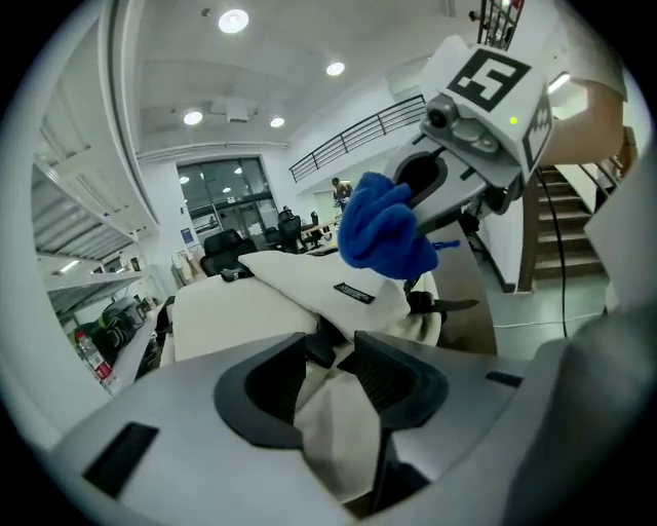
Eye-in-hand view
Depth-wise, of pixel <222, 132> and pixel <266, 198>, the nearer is pixel <222, 132>.
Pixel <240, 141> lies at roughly 4.61 metres from the camera.
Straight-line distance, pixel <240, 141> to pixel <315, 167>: 3.17 metres.
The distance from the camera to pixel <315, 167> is 5.81 metres.
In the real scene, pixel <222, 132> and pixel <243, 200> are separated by 2.65 metres, point to point.
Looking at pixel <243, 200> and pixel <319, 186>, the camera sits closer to pixel <243, 200>.
